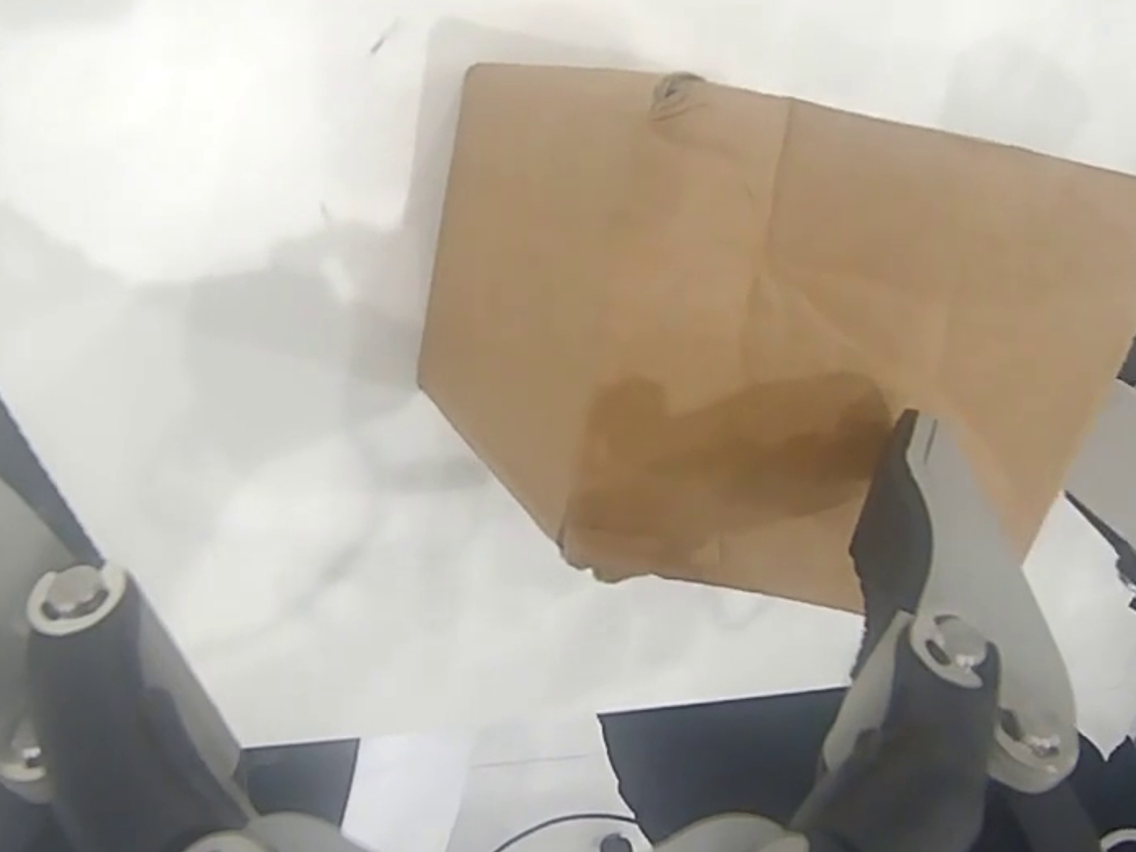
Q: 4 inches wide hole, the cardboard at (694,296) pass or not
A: Yes.
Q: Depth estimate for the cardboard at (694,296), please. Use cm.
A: About 11.4 centimetres from the camera.
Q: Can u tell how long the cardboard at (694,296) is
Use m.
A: It's 0.128 metres long.
